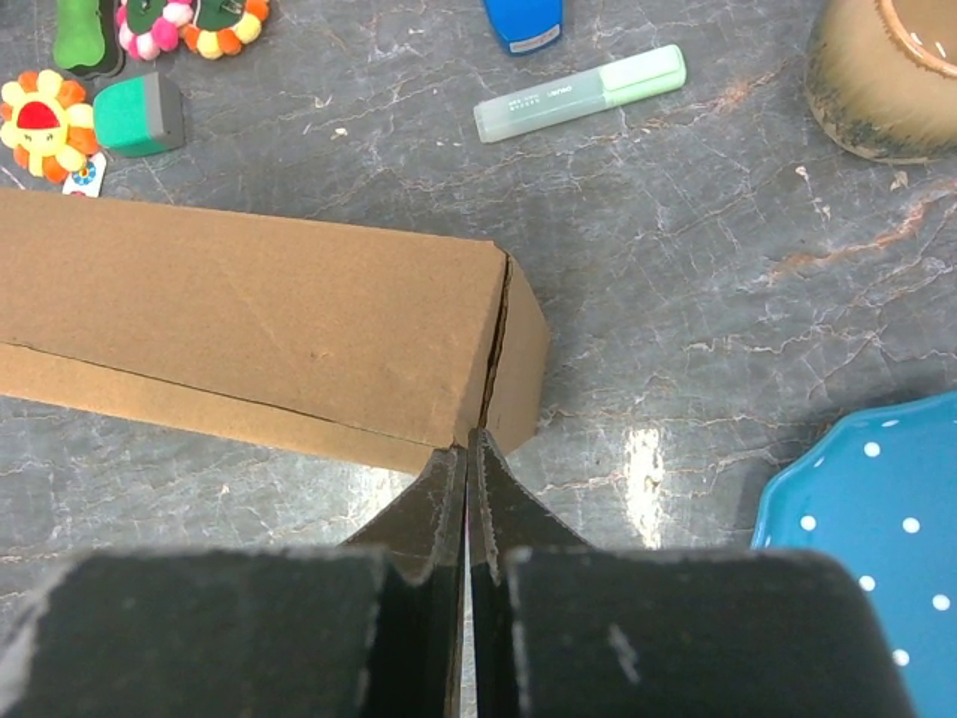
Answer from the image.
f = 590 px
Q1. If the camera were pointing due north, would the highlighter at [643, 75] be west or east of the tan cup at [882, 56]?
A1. West

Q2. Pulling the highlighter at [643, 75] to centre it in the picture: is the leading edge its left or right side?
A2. Left

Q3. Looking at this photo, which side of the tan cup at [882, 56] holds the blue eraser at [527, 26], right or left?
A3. Left

